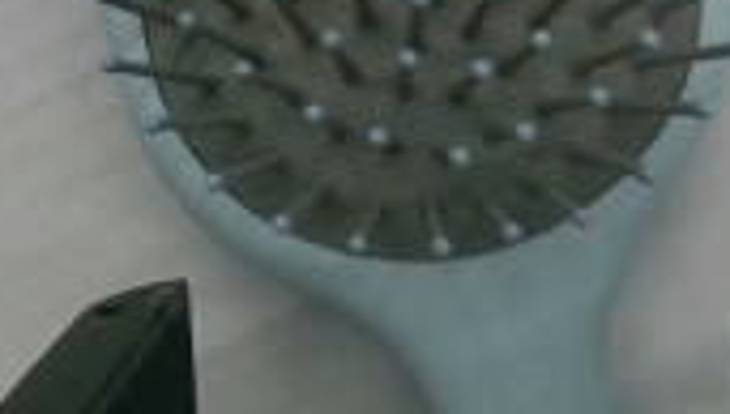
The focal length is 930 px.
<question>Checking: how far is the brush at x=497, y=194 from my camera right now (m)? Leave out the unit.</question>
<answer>0.091</answer>
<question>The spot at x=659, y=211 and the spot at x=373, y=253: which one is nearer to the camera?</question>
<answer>spot at x=373, y=253</answer>
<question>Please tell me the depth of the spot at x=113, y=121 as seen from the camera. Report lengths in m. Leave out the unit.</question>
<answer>0.125</answer>
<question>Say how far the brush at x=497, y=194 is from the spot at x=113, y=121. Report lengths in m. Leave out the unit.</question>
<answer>0.058</answer>
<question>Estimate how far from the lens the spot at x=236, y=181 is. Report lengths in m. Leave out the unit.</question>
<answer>0.086</answer>
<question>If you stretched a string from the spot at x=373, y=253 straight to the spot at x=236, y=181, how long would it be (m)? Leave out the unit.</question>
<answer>0.016</answer>
